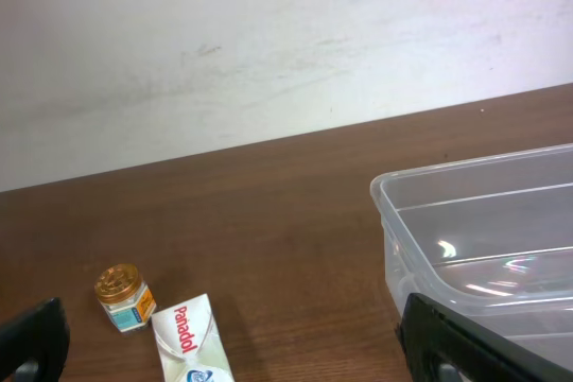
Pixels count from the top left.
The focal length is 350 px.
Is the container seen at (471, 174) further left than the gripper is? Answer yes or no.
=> No.
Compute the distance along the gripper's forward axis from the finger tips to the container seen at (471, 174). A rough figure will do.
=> 17 cm.
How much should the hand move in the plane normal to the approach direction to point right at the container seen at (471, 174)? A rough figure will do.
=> 18 cm to the right; 3 cm down.
